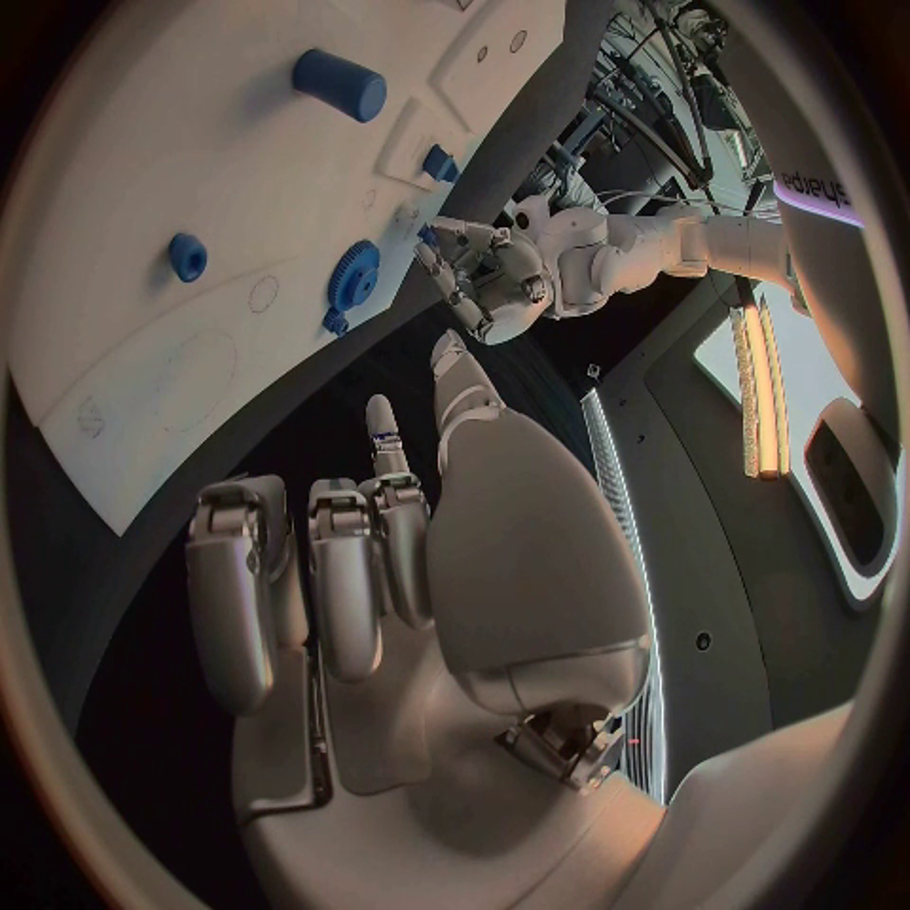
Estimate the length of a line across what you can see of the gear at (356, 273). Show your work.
Physical size: about 6.0 cm
Edge pixels: (337, 312), (372, 242)
Size in pixels = sqrt((372 - 337)^2 + (312 - 242)^2) = 78 px
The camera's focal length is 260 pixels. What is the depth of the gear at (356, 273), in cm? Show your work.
Depth = focal length * physical size / size in pixels = 260 * 6.0 / 78 = 20.0 cm
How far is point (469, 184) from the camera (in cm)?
29.6
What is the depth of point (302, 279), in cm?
15.5
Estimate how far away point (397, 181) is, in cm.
16.5
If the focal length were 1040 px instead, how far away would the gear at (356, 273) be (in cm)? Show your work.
Depth = focal length * physical size / size in pixels = 1040 * 6.0 / 78 = 80.0 cm
